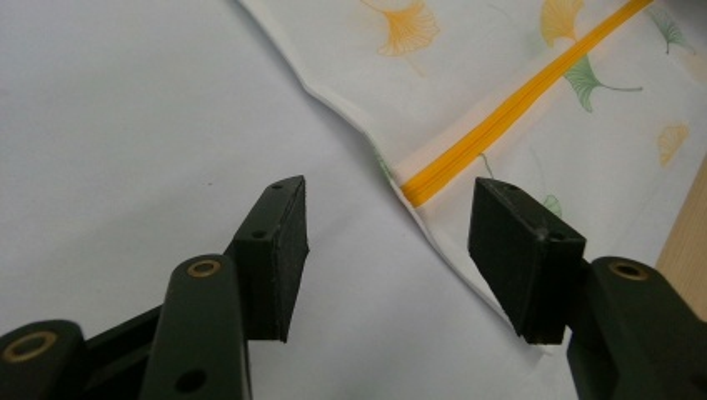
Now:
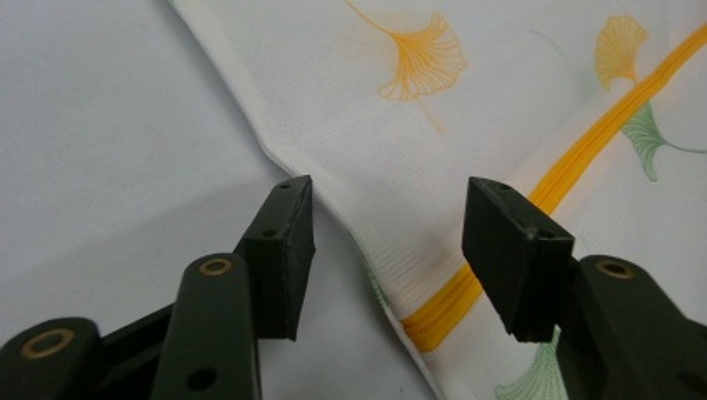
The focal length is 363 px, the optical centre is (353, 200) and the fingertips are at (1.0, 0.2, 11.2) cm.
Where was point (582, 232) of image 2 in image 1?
[531, 146]
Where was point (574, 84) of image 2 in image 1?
[524, 42]
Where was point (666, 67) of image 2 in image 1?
[601, 28]
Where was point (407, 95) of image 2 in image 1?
[397, 53]
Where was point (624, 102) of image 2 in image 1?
[566, 55]
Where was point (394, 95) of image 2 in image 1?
[388, 53]
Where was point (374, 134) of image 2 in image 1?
[376, 79]
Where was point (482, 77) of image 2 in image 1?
[451, 39]
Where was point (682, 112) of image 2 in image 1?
[614, 61]
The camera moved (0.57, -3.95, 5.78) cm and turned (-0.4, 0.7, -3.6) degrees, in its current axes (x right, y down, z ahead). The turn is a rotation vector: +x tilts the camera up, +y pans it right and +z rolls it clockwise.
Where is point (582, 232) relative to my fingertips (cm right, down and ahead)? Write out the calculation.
In image 1: (531, 146)
Lens distortion: small
With the camera's turn undone = (531, 146) rotated by (0.4, -0.7, 3.6) degrees = (529, 155)
Disparity in y = 155 - 232 = -77 px
Pixels from centre = 155 - 200 = -45 px
Depth = (focal length * move down - pixels from centre * move ahead) / disparity = (363 * (-3.95) - (-45) * 5.78) / (-77) = (-1433.85 - (-260.1)) / (-77) = -1173.75 / (-77) = 15.2 cm
Right of the camera = (x - centre x) * depth / focal length = (582 - 353) * 15.2 / 363 = 9.6 cm
Down from the camera = (y - centre y) * depth / focal length = (232 - 200) * 15.2 / 363 = 1.3 cm
Offset = (right, down, depth) - fingertips = (9.6, 1.3, 15.2) - (1.0, 0.2, 11.2) = (8.6, 1.1, 4.0) cm
Between the fingers? no
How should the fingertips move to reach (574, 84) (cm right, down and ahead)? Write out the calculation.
In image 1: (524, 42)
Lens distortion: small
With the camera's turn undone = (524, 42) rotated by (0.4, -0.7, 3.6) degrees = (529, 51)
Disparity in x = 529 - 574 = -45 px
Pixels from centre = 529 - 353 = 176 px
Depth = (focal length * move right - pixels from centre * move ahead) / disparity = (363 * 0.57 - 176 * 5.78) / (-45) = (206.91 - 1017.28) / (-45) = -810.37 / (-45) = 18.0 cm
Right of the camera = (x - centre x) * depth / focal length = (574 - 353) * 18.0 / 363 = 11.0 cm
Down from the camera = (y - centre y) * depth / focal length = (84 - 200) * 18.0 / 363 = -5.8 cm
Offset = (right, down, depth) - fingertips = (11.0, -5.8, 18.0) - (1.0, 0.2, 11.2) = (10.0, -6.0, 6.8) cm
Between the fingers? no
